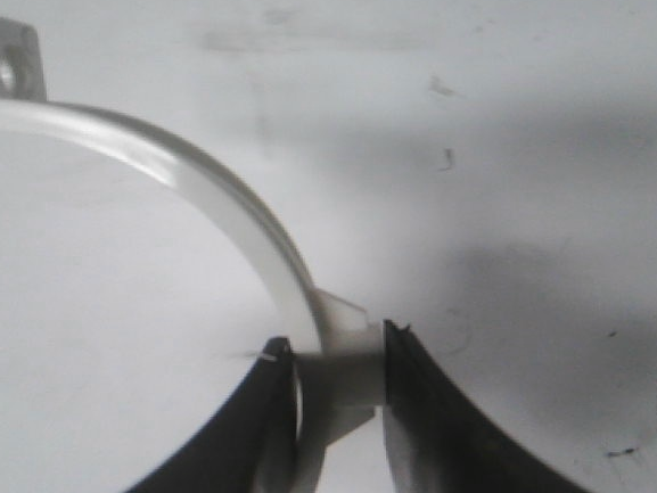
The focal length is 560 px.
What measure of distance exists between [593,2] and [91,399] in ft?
0.788

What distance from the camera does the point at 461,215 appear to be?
0.205 meters

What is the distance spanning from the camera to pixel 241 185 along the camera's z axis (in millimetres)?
112

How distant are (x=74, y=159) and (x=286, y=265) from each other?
0.486 feet

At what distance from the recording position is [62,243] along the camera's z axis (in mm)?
223

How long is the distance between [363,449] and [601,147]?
0.143m

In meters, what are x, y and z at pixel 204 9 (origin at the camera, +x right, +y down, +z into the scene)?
(-0.045, -0.087, 0.204)

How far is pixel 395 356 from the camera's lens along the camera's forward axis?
102 mm

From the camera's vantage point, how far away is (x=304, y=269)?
4.60 inches

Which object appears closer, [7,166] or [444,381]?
[444,381]

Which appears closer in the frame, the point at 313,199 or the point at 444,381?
the point at 444,381

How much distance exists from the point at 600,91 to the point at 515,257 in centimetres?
6.5

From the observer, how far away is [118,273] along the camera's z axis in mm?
223

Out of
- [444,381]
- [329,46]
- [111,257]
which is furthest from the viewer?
[111,257]

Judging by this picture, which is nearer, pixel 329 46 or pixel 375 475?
pixel 329 46

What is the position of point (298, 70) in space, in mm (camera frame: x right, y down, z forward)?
(-11, -65, 204)

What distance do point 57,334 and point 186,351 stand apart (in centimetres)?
5.3

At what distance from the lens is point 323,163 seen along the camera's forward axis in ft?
0.681

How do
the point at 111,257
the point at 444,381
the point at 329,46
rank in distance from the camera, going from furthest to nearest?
the point at 111,257 > the point at 329,46 > the point at 444,381

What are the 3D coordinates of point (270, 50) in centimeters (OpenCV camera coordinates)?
(-2.1, -7.2, 20.4)

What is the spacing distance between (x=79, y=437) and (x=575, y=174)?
21.9 cm

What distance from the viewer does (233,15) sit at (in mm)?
203

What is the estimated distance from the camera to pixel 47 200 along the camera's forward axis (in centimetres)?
22.1
